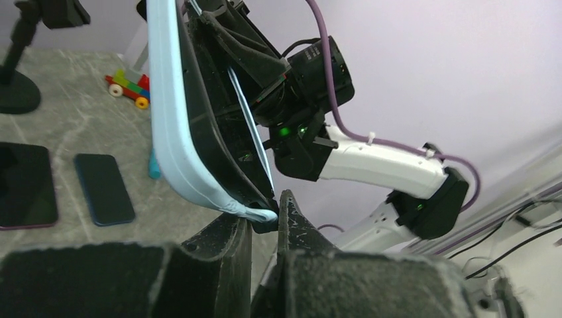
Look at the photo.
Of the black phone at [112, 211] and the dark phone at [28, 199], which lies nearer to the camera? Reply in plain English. Of the two, the black phone at [112, 211] and the dark phone at [28, 199], the one nearest the camera is the dark phone.
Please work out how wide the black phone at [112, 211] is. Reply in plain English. The span of the black phone at [112, 211] from edge to edge is 0.070m.
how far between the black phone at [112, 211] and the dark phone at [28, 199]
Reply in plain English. The straight-line distance between the black phone at [112, 211] and the dark phone at [28, 199] is 0.114m.
